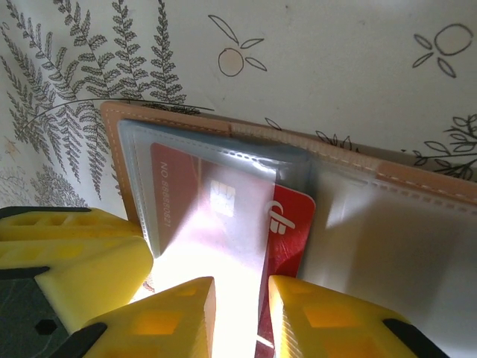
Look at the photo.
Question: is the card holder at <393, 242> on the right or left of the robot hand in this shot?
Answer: right

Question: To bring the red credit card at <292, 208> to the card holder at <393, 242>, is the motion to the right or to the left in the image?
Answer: right

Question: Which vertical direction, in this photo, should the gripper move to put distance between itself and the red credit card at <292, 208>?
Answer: down

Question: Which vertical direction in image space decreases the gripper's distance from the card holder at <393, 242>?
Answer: up

